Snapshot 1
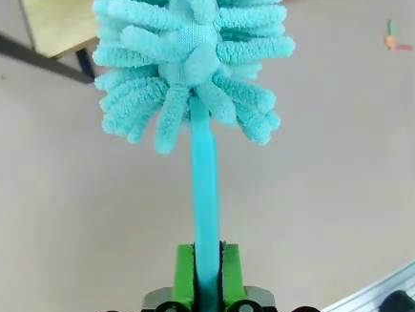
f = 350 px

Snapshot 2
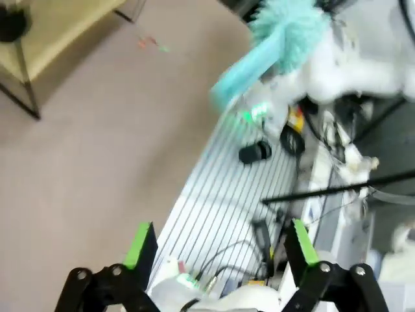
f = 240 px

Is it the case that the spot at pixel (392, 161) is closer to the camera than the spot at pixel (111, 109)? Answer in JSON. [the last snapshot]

{"value": false}

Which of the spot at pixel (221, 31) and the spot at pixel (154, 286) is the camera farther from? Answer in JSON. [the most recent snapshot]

{"value": "spot at pixel (221, 31)"}

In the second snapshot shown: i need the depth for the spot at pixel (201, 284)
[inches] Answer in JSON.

{"value_in": 25.7}

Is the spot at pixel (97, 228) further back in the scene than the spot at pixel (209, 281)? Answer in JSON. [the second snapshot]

{"value": false}

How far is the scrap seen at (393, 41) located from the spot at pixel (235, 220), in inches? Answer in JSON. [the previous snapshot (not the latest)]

{"value_in": 12.1}

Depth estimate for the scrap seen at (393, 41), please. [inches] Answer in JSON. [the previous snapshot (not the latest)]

{"value_in": 15.3}

